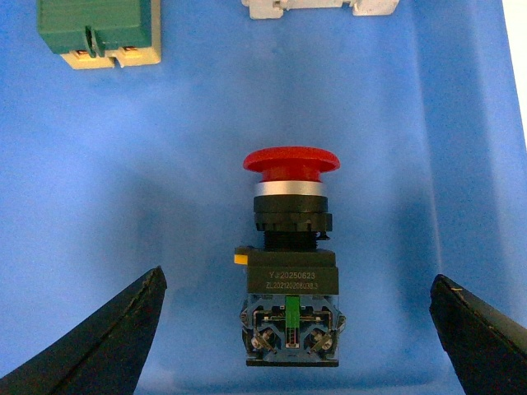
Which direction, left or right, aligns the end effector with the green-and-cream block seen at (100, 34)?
left
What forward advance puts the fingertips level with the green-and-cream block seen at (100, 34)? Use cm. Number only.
7.4
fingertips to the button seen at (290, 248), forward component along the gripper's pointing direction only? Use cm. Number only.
1.7
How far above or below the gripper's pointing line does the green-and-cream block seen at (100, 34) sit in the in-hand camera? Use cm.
6.2 up
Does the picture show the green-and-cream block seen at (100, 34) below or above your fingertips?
above
